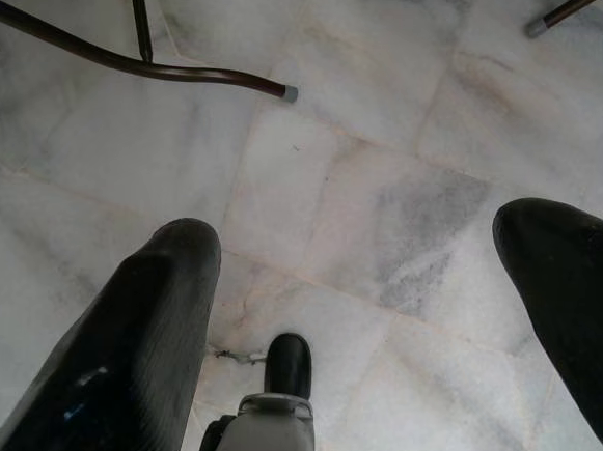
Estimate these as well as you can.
How far does the spot at x=239, y=357 lie from the point of view of this shot in centimetres?
Looks like 66.0 centimetres.
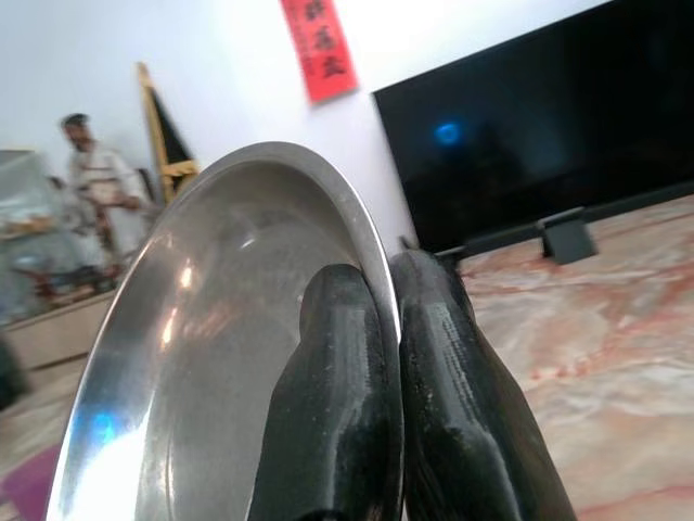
How far does the spot at x=543, y=267 lie from the point of view of this shot in centimetres?
Looks like 84.6 centimetres.
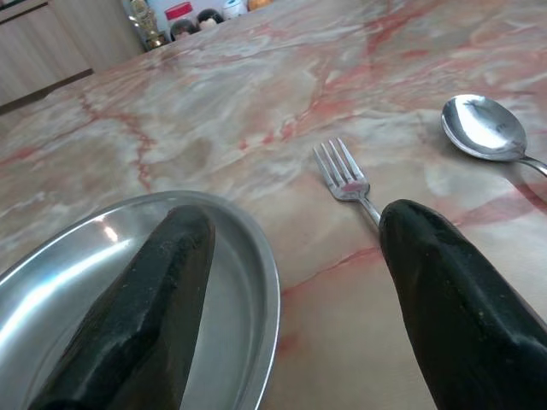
How far does the spot at x=530, y=230 lie from the point of view of this shot in centimetres?
Looks like 16.5 centimetres.
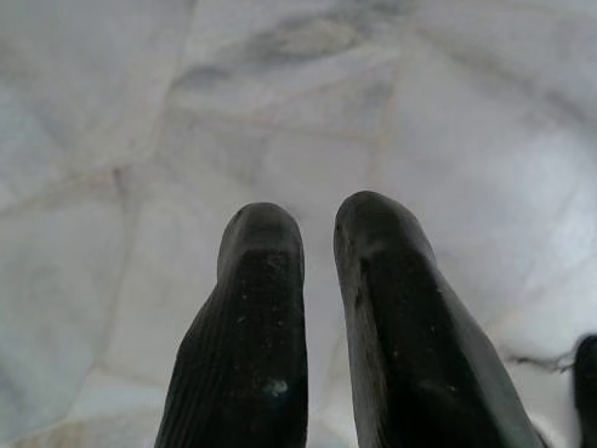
How far does the spot at x=538, y=98 lie from the point of view of this shot in centimetres?
Looks like 70.6 centimetres.
